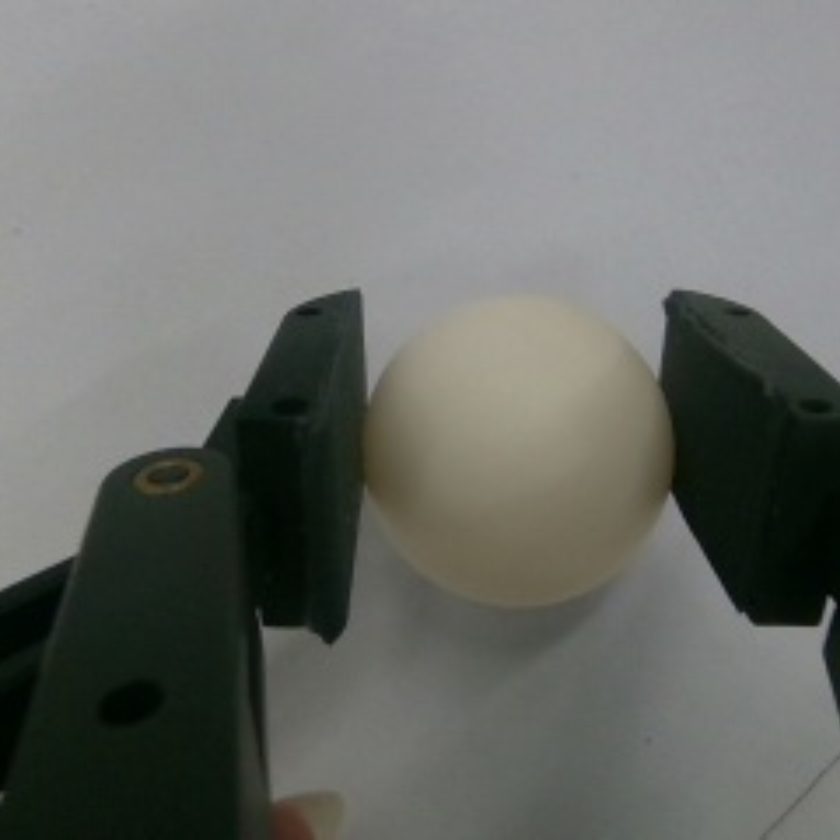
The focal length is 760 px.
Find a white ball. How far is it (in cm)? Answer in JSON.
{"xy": [519, 421], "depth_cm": 7.9}
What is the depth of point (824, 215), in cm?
14.1
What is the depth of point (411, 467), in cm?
8.4
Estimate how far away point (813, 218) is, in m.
0.141
